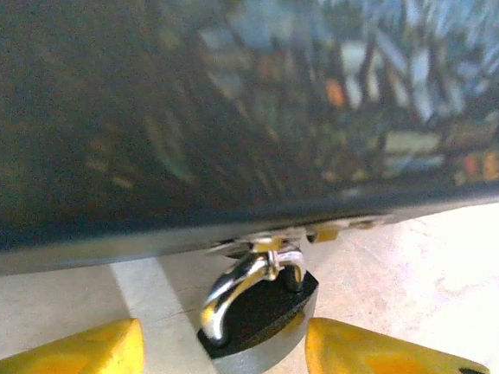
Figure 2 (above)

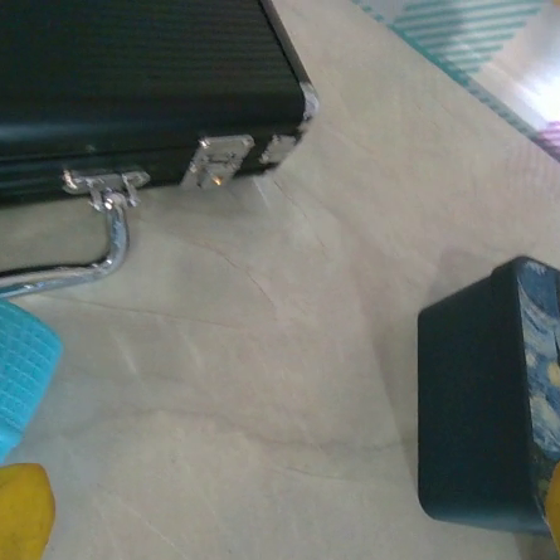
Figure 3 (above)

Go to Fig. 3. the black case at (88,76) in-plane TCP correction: 3 in left, then 3 in up.
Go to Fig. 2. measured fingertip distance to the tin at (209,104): 3 in.
